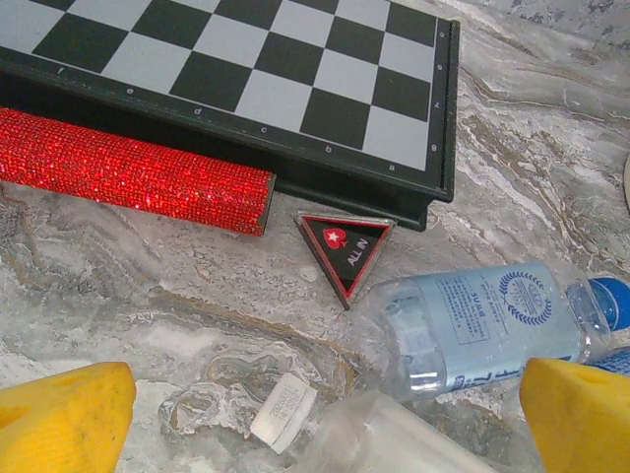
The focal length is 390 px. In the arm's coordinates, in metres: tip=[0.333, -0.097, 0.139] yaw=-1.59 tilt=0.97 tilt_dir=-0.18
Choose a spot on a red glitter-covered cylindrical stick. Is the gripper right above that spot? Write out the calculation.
Red glitter-covered cylindrical stick: pixel (128, 173)
Where the gripper would land: (282, 410)
Error right in the picture ~ -0.087 m
Error up in the picture ~ 0.111 m
Picture right, in the arm's axes = (cos(yaw), sin(yaw)) = (cos(-1.59), sin(-1.59)) = (-0.019, -1.000)
Picture up, in the arm's axes = (-sin(yaw), cos(yaw)) = (1.000, -0.019)
Move = error right * picture right + error up * picture up = -0.087 * (-0.019, -1.000) + 0.111 * (1.000, -0.019) = (0.113, 0.085) m
Goal = tip + move = (0.333, -0.097) + (0.113, 0.085) = (0.446, -0.012) m
Length of the move = sqrt(0.113**2 + 0.085**2) = 0.141 m
Lined up (within 0.02 m)? 0.141 >= 0.02, so no
